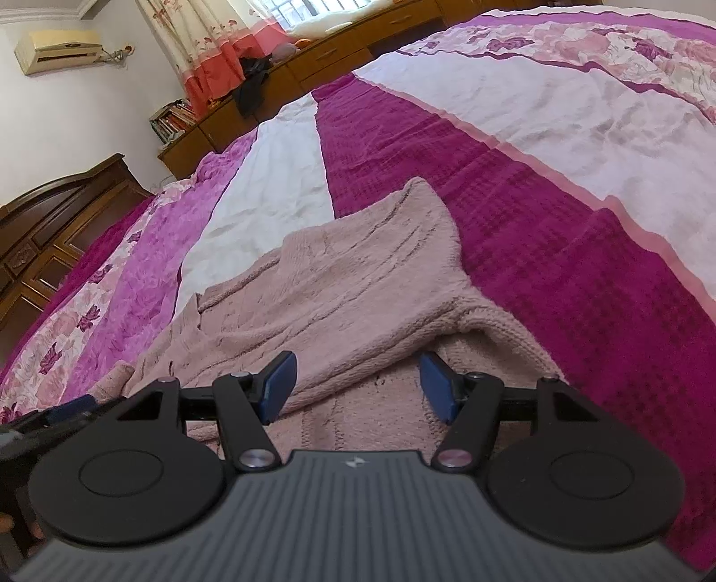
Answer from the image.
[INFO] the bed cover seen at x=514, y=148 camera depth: 26.4 centimeters
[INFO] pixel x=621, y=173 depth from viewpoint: 17.6 centimeters
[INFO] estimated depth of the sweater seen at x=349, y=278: 26.1 centimeters
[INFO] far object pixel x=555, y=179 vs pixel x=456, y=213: Pixel x=456, y=213
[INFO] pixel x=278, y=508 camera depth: 4.3 centimeters
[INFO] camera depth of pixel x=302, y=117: 95.3 centimeters
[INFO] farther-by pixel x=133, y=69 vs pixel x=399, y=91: 134.3 centimeters
